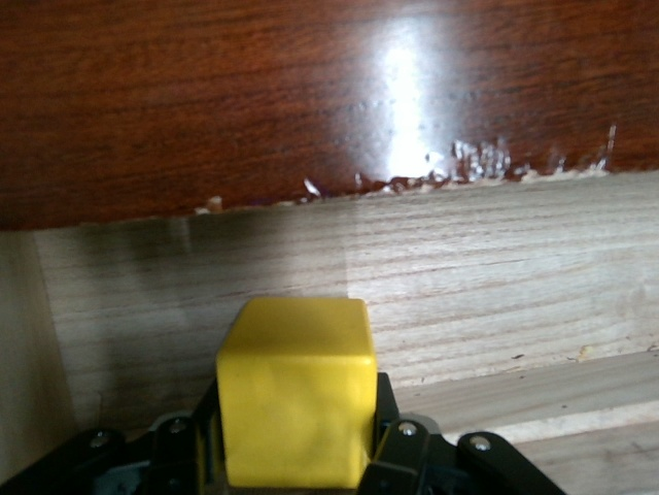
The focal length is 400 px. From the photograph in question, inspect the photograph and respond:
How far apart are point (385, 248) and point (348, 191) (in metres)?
0.096

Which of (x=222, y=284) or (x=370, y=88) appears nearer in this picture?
(x=370, y=88)

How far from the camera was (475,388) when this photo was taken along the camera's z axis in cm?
18.6

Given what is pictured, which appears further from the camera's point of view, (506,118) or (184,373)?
(184,373)

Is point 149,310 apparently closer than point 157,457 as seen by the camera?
No

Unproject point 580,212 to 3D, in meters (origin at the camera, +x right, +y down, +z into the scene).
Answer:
(0.118, -0.017, 0.188)

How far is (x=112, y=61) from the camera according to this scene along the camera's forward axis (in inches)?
3.24

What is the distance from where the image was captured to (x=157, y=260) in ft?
0.568

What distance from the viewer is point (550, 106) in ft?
0.301

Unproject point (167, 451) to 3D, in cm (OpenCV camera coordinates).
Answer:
(-4.4, 5.3, 10.5)

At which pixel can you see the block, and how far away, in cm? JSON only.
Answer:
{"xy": [297, 387], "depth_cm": 12.6}

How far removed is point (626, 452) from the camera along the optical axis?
0.148 m

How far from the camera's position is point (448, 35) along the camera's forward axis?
88 millimetres

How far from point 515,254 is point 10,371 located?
0.214m

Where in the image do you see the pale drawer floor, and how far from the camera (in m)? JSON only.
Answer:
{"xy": [463, 299], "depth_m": 0.188}

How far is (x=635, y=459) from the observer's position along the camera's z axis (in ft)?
0.477

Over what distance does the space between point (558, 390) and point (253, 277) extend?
0.145 metres

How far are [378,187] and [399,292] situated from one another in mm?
103

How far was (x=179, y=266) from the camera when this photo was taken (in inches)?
6.87
